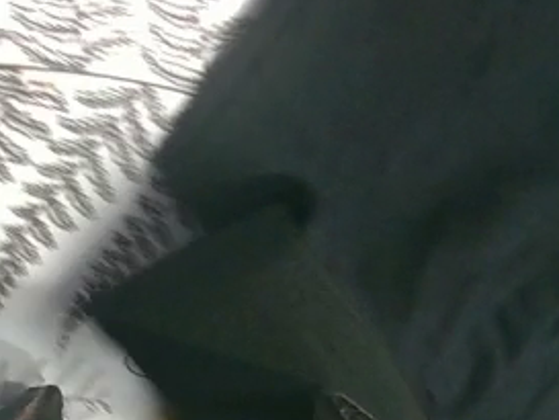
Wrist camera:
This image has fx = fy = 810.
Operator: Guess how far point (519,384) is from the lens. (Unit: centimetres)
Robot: 27.8 cm
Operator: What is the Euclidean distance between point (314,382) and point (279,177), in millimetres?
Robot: 41 mm
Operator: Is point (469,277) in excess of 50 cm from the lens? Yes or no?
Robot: no
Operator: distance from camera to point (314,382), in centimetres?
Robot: 15.8 cm
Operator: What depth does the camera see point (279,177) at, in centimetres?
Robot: 16.3 cm
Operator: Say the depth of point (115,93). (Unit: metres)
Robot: 0.134 m
